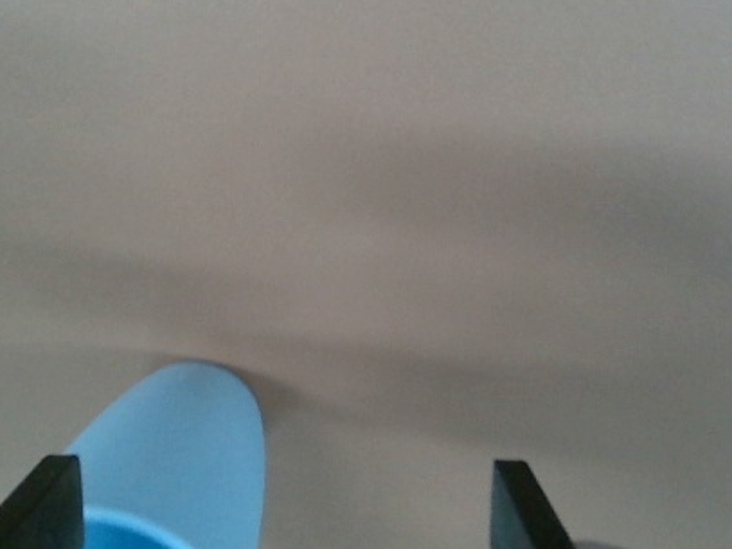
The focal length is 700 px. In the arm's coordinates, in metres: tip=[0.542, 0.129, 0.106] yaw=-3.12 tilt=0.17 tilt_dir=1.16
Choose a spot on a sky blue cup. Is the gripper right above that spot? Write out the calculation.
Sky blue cup: pixel (173, 458)
Spot straight below the gripper: (328, 302)
Gap right in the picture ≈ -0.042 m
Gap up in the picture ≈ -0.022 m
Picture right, in the arm's axes = (cos(yaw), sin(yaw)) = (cos(-3.12), sin(-3.12)) = (-1.000, -0.022)
Picture up, in the arm's axes = (-sin(yaw), cos(yaw)) = (0.022, -1.000)
Move = gap right × picture right + gap up × picture up = -0.042 × (-1.000, -0.022) + (-0.022) × (0.022, -1.000) = (0.042, 0.023) m
Target = tip + move = (0.542, 0.129) + (0.042, 0.023) = (0.584, 0.152) m
Length of the move = √(0.042² + 0.023²) = 0.048 m
Lined up (within 0.02 m)? 0.048 ≥ 0.02, so no
